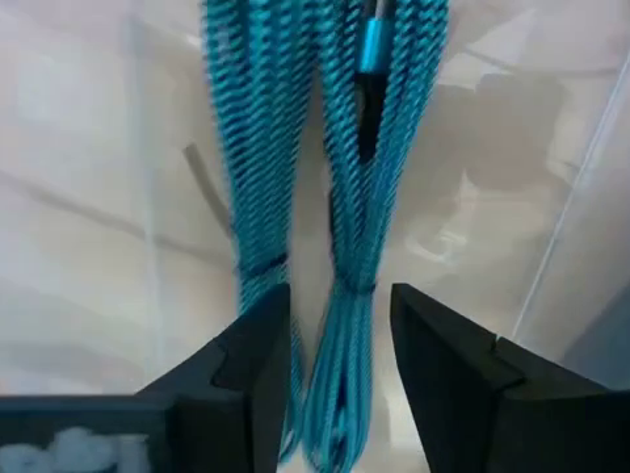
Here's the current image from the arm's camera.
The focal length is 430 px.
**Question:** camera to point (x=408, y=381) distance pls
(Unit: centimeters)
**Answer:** 9.5

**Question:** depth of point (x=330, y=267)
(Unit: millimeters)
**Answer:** 134

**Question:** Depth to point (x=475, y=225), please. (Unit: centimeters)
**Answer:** 12.4

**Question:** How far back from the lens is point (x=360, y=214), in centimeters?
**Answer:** 10.6

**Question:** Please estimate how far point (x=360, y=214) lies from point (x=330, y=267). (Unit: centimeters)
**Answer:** 3.3

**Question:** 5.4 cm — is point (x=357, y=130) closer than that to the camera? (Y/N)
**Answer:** N.

